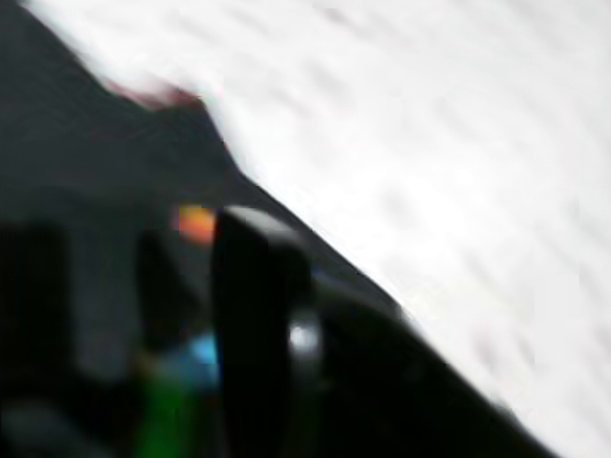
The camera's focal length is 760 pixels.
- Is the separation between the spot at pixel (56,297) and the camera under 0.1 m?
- nope
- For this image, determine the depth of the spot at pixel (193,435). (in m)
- around 0.244 m
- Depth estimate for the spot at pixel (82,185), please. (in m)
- around 0.254 m
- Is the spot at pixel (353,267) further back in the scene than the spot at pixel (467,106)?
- nope
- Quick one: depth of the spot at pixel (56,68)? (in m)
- around 0.268 m
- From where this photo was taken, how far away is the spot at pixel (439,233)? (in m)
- around 0.331 m
